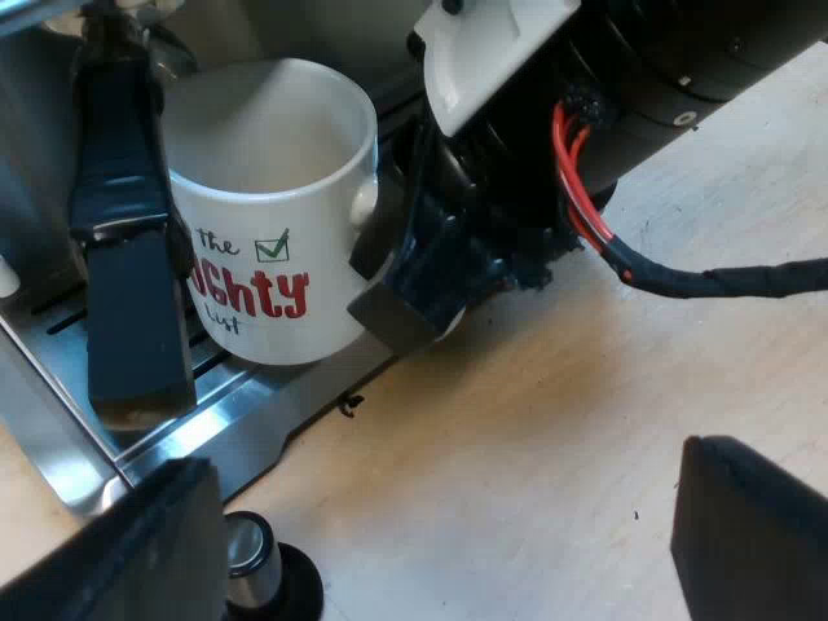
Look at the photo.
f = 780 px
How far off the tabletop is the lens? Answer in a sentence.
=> The camera is at 33.4 cm.
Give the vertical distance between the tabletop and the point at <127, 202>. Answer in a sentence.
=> Its height is 20.0 cm.
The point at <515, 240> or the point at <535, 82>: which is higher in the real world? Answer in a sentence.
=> The point at <535, 82> is higher.
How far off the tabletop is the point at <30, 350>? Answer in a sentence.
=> It's 5.7 cm up.
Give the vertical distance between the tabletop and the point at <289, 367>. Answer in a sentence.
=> Its height is 5.2 cm.
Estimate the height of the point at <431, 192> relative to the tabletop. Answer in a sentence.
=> It's 19.8 cm up.
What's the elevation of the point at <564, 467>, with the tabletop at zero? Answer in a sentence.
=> It's 0.0 cm up.
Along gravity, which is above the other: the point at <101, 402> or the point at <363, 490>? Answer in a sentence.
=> The point at <101, 402> is higher.
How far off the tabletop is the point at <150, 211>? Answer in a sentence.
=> Its height is 19.9 cm.
